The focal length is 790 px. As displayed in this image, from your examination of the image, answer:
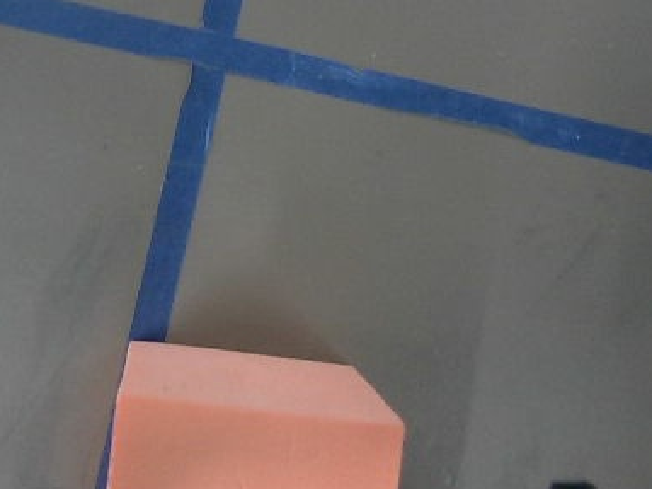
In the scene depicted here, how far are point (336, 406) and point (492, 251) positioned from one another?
79mm

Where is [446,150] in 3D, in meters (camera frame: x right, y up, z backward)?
(0.034, 0.026, -0.225)

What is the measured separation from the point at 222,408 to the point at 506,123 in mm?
120

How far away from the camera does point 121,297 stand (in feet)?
0.699

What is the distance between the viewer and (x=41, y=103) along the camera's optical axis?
0.206m

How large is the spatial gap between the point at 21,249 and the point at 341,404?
9.7 centimetres

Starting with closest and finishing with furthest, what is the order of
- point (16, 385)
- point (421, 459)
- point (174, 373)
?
1. point (174, 373)
2. point (16, 385)
3. point (421, 459)

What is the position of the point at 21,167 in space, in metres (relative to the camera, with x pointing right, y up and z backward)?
(-0.082, 0.021, -0.206)

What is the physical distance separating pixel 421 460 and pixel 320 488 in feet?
0.242

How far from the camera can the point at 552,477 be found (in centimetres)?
23.7

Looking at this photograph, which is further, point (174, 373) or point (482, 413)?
point (482, 413)

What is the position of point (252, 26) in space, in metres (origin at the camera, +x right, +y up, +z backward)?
(-0.020, 0.060, -0.214)

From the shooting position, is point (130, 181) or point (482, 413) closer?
point (130, 181)

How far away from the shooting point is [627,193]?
0.771 feet

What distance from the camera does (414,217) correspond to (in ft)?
0.739

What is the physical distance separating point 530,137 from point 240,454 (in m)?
0.125

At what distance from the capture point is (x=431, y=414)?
230 millimetres

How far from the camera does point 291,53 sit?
0.710ft

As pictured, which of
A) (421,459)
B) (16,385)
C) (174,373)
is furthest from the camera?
(421,459)

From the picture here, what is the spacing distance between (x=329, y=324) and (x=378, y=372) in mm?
20

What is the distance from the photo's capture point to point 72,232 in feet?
0.688

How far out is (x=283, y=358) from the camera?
0.718 ft

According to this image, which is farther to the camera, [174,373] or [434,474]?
[434,474]
